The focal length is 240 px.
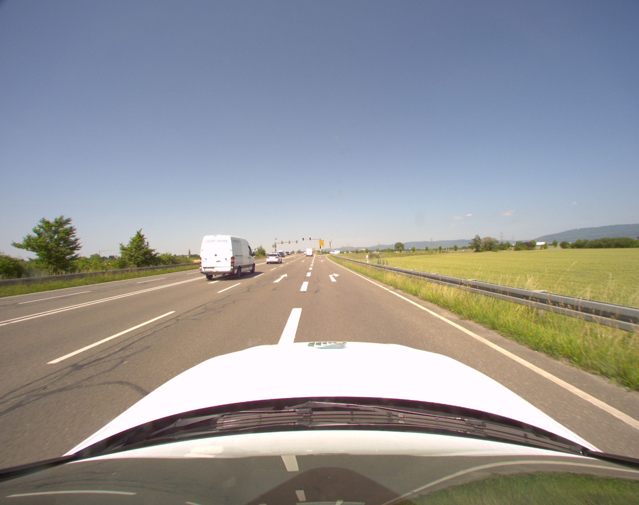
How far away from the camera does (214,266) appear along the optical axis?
42.4 ft

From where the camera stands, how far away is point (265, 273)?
18.2m

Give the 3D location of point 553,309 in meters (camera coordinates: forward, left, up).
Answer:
(3.96, -3.80, -0.96)

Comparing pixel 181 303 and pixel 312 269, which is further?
pixel 312 269

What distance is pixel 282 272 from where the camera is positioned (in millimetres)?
18848

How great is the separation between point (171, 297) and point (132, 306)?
1.38 metres

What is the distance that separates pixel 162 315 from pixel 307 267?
1807 centimetres

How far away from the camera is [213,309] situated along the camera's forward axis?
6.69m

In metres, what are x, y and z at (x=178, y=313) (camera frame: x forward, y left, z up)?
(6.22, 3.78, -1.60)

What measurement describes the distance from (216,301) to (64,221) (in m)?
22.6

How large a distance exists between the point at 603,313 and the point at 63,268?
99.1ft

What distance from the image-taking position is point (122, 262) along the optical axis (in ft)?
85.7

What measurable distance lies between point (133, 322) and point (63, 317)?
2.28 meters

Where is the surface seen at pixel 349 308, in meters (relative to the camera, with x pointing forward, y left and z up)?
(6.50, -0.69, -1.54)

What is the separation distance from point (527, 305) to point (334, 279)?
9.41 m

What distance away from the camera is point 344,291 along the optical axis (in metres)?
9.36

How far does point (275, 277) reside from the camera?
15284 mm

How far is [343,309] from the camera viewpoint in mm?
6369

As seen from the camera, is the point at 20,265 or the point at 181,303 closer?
the point at 181,303

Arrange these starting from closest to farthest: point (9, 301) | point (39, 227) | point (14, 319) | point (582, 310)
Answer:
point (582, 310)
point (14, 319)
point (9, 301)
point (39, 227)

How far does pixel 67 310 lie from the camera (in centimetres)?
671

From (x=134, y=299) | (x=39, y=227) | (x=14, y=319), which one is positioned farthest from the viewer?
(x=39, y=227)

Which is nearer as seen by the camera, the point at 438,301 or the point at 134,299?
the point at 438,301
